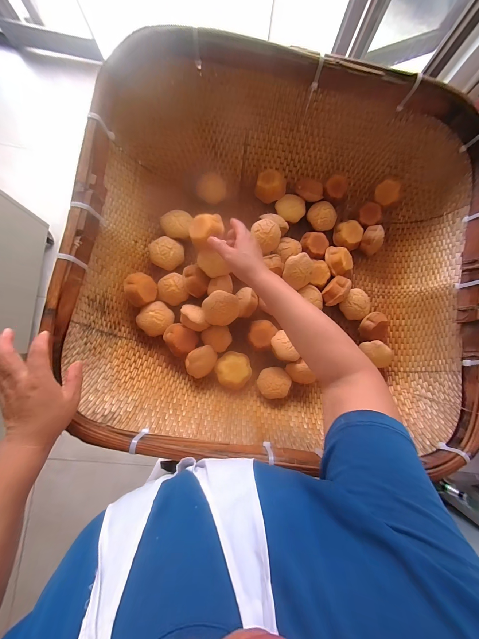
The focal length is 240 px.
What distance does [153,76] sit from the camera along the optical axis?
1.582 ft

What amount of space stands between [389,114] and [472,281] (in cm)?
37.6

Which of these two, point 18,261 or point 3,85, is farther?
point 3,85

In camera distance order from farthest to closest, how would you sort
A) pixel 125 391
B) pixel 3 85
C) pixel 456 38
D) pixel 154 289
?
pixel 3 85 > pixel 456 38 > pixel 154 289 > pixel 125 391

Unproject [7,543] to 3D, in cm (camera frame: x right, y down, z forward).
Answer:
(-25.4, 24.7, 26.1)

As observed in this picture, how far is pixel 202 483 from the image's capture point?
27.8 cm

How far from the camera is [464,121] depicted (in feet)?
1.54

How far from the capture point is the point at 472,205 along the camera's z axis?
0.47m

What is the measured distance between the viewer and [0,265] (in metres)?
1.04

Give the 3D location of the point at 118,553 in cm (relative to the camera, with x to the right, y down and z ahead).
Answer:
(-11.1, 21.5, 21.4)

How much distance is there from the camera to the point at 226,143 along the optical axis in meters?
0.59

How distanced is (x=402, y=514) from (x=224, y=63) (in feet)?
2.38

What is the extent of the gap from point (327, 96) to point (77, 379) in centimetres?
68.4

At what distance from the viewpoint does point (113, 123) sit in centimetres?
49.0

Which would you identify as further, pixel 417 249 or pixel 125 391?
pixel 417 249

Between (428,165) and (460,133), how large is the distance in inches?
2.62

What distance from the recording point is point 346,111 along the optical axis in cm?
52.3

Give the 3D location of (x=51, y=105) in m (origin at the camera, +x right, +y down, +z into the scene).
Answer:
(-1.112, -1.253, 1.559)

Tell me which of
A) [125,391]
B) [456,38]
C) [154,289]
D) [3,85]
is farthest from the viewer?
[3,85]

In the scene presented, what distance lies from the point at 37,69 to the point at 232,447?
7.204 feet

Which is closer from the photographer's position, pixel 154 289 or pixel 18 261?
pixel 154 289

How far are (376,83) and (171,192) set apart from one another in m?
0.47

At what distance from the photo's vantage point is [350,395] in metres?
0.28
